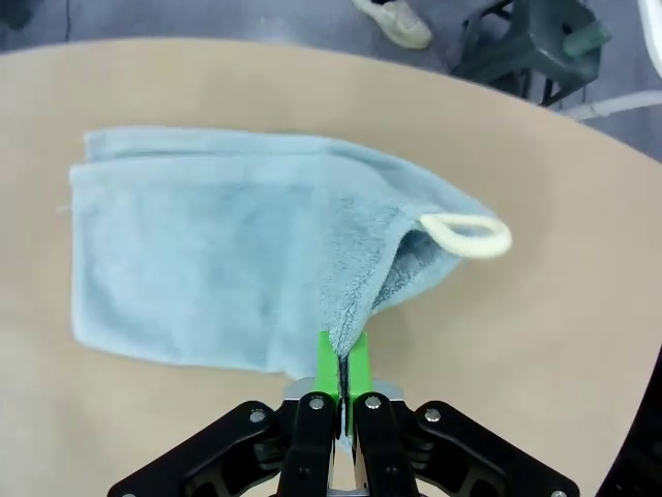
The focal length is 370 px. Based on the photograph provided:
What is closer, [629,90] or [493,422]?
[493,422]

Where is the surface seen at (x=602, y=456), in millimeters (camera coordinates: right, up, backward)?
(370, -273, -364)

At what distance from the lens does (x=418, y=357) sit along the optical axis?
1.004 feet

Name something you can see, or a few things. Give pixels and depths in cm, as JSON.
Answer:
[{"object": "cloth", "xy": [218, 269], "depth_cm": 27.8}]

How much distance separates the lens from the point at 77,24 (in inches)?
37.97

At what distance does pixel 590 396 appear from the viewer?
13.33 inches

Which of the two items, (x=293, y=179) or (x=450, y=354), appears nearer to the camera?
(x=293, y=179)

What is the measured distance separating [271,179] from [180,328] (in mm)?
139

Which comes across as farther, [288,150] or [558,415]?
[558,415]

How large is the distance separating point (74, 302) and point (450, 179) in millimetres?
333

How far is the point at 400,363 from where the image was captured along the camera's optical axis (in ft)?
1.002

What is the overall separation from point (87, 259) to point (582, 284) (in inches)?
17.86

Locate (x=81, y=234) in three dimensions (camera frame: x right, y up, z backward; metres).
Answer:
(-0.208, 0.019, -0.262)

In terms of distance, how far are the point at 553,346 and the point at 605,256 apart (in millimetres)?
107

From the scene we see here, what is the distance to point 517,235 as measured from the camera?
0.975ft

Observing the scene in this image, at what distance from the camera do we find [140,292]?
27.4 cm

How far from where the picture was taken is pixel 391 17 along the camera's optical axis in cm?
101.3

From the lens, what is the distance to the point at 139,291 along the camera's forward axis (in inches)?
10.78
